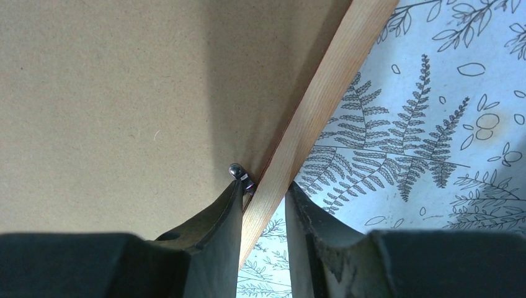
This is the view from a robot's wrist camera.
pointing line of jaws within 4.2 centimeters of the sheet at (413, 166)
no

